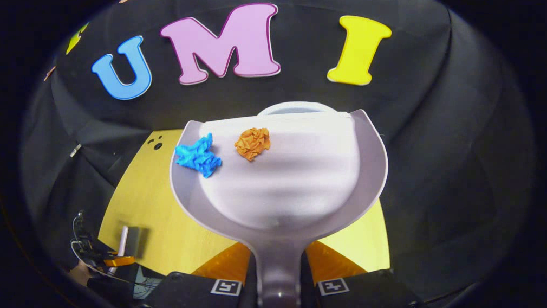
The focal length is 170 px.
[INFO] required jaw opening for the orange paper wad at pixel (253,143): 4.2 centimetres.
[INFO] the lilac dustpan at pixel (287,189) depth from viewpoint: 16.4 centimetres.
